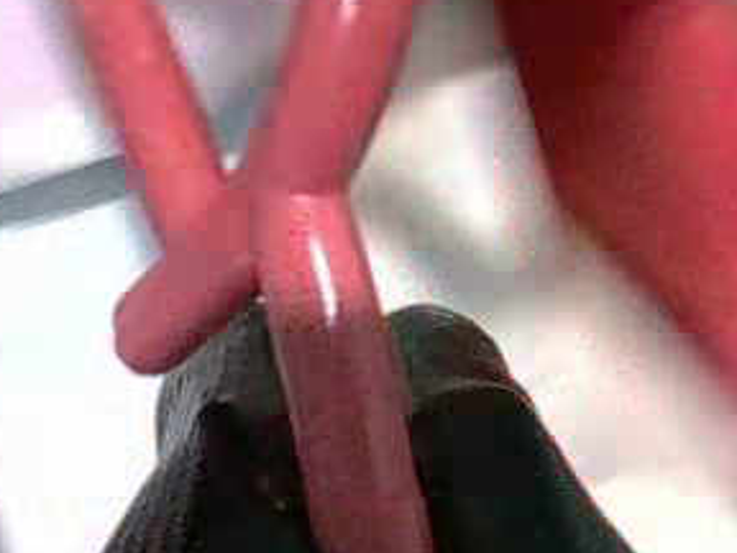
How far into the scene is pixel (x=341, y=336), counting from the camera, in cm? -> 6.5 cm
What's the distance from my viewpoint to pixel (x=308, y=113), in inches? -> 2.4 in
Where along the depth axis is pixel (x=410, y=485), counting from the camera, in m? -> 0.066 m
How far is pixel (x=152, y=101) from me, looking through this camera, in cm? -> 7.4 cm
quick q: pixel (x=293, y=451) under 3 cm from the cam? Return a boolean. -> false
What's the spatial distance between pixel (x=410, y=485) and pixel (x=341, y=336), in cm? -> 1.0 cm
